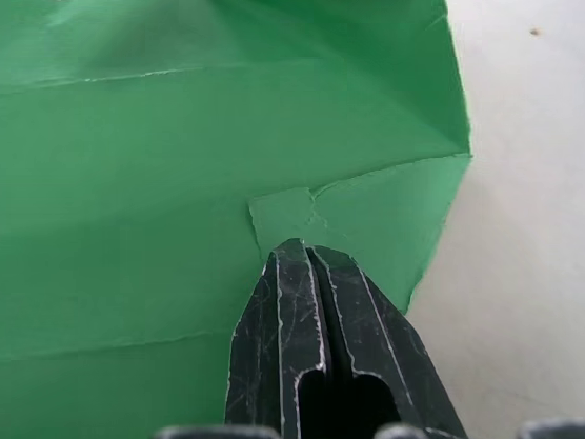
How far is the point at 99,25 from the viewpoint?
145 mm

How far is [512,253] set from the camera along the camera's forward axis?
0.126 meters

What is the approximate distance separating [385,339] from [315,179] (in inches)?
2.61

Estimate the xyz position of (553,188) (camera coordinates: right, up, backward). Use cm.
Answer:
(9.0, 1.0, -14.2)

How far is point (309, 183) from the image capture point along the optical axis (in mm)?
122

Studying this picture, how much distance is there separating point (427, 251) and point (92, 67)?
4.88 inches

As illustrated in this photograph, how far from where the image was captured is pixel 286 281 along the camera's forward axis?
72 millimetres

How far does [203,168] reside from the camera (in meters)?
0.122

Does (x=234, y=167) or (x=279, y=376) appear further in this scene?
(x=234, y=167)

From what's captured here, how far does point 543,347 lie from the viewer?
112 mm

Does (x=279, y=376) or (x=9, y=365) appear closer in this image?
(x=279, y=376)

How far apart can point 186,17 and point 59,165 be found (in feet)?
0.248

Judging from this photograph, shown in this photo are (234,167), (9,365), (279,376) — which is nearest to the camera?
(279,376)

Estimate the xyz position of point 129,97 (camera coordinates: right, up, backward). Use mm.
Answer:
(-54, 40, -132)

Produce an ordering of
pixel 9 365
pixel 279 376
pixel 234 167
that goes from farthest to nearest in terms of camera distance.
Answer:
pixel 234 167, pixel 9 365, pixel 279 376

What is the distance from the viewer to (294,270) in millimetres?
76

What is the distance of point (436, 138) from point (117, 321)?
10.8 cm

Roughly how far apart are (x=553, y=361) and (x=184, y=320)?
0.096m

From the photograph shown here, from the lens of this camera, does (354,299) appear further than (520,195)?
No

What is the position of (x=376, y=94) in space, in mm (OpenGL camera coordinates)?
(29, 43, -142)

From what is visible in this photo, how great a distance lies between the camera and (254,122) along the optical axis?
13.2 cm

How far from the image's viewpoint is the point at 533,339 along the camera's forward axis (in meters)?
0.112

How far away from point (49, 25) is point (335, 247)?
132 millimetres
